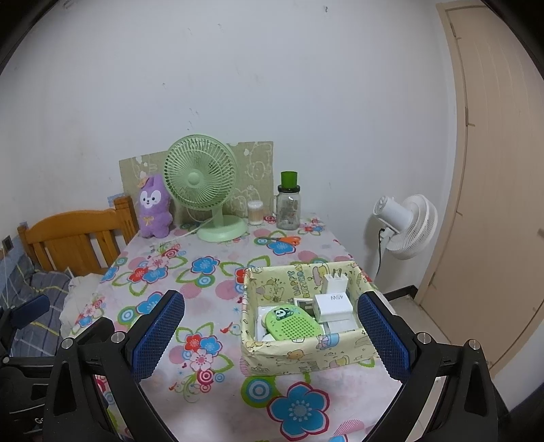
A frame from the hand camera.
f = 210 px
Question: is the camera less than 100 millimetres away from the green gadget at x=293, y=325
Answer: Nope

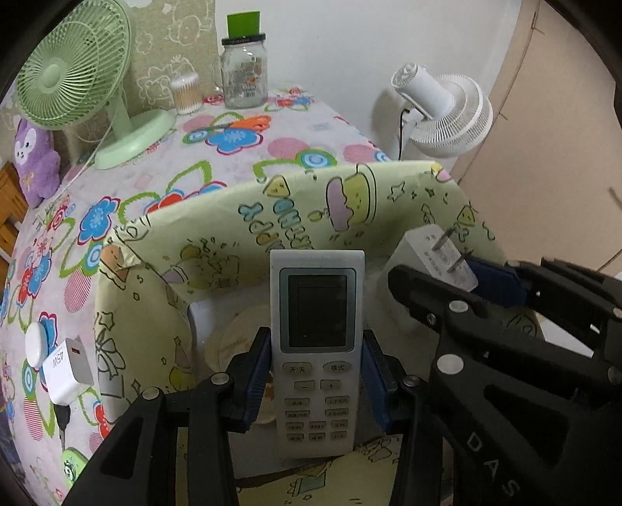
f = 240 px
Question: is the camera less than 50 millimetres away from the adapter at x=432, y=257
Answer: Nope

